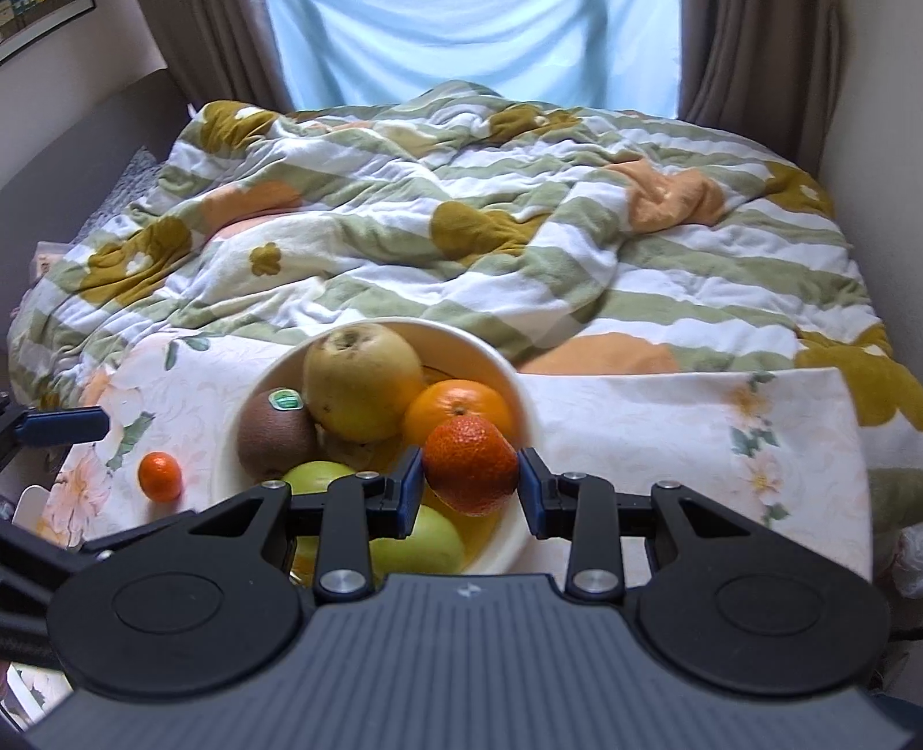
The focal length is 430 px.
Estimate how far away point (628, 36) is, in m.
0.949
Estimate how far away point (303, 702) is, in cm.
3.3
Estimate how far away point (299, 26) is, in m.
1.082
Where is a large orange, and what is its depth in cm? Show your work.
Location: (447, 399)
Edge pixels: (405, 414), (509, 410)
Apparent size = √((509 - 405)² + (414 - 410)²) = 104 px
Real size ≈ 5.5 cm
Depth = focal length · real size / apparent size = 430 · 5.5 / 104 = 22.7 cm
